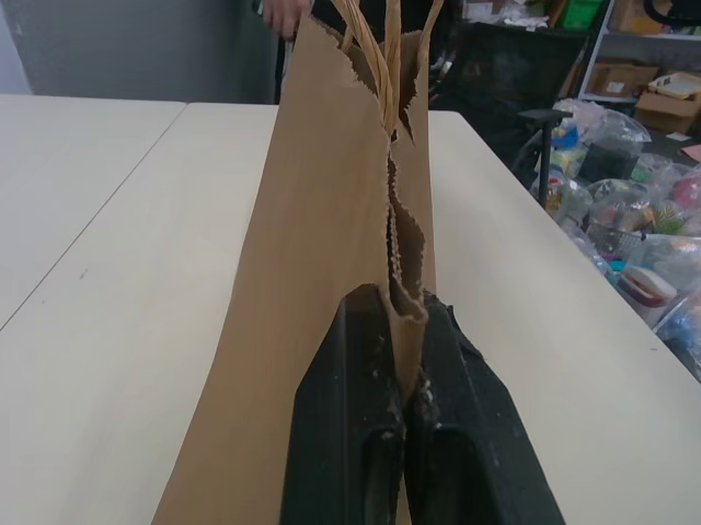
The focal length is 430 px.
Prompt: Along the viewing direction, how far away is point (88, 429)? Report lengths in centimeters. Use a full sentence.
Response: The camera sees point (88, 429) at a depth of 21 cm.

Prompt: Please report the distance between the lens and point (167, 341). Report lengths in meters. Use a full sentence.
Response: The camera sees point (167, 341) at a depth of 0.25 m.

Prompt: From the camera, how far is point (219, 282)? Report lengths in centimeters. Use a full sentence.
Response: From the lens, point (219, 282) is about 30 cm away.

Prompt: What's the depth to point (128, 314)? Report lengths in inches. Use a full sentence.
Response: The depth of point (128, 314) is 11 in.

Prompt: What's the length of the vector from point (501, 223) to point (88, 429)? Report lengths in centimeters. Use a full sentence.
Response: The estimated distance from point (88, 429) to point (501, 223) is 36 cm.

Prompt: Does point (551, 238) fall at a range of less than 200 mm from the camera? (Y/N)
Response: N

